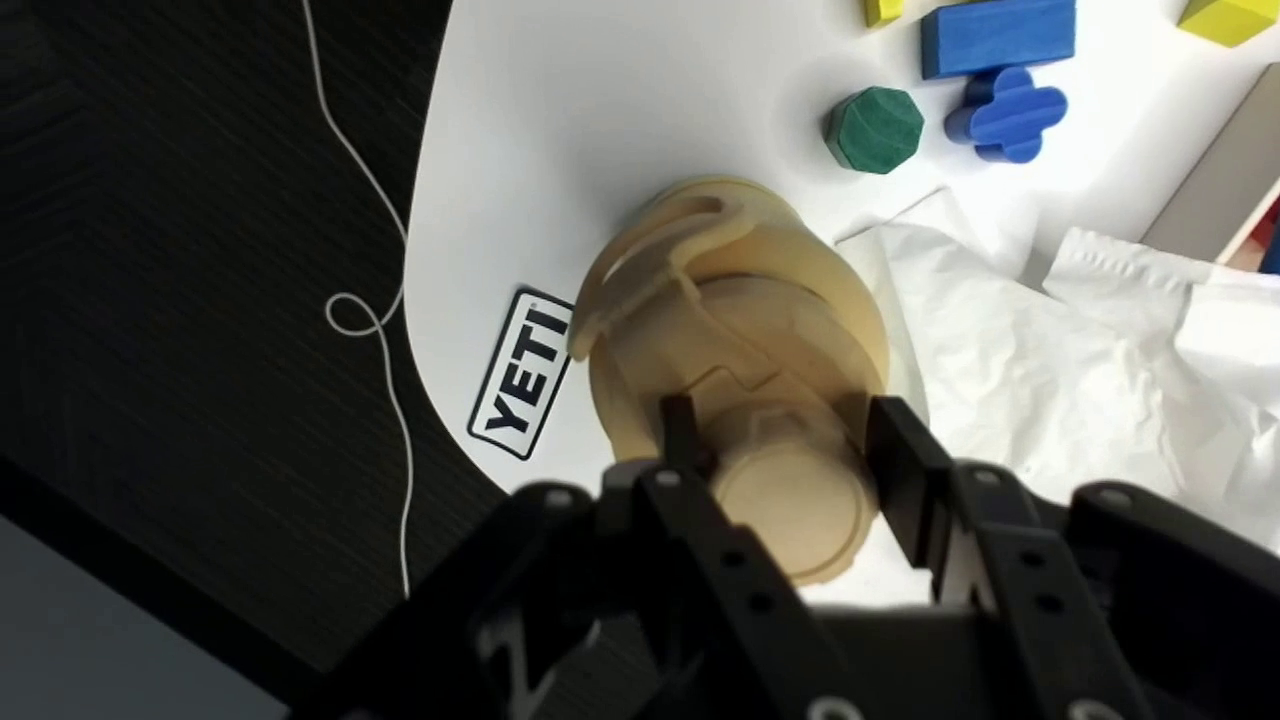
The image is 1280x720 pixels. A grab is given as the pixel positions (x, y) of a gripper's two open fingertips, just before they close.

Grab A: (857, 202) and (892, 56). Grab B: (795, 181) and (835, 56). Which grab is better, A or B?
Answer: A

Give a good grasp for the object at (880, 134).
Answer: [[858, 191], [876, 65]]

